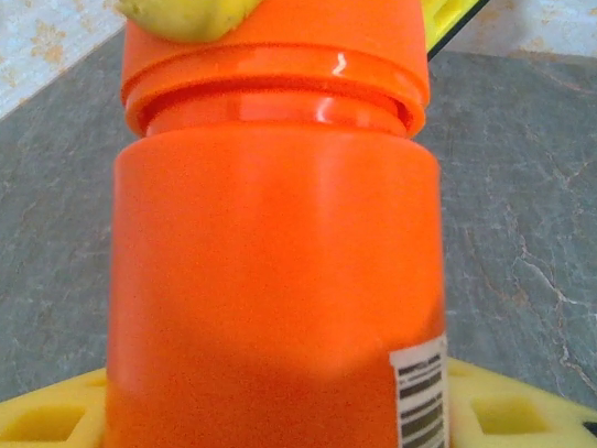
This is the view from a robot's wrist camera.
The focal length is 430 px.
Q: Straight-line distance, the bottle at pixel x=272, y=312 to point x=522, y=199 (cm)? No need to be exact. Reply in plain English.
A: As the crow flies, the bottle at pixel x=272, y=312 to point x=522, y=199 is 37 centimetres.
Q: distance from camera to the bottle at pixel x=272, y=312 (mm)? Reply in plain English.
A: From the lens, the bottle at pixel x=272, y=312 is about 49 millimetres away.
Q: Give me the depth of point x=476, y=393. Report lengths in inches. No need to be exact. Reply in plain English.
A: The distance between the lens and point x=476, y=393 is 3 inches.
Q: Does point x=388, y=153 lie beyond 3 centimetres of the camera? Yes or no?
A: Yes.
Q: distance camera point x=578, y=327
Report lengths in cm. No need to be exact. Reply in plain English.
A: From the lens, point x=578, y=327 is about 29 centimetres away.
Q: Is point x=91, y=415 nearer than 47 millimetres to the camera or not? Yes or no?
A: No.
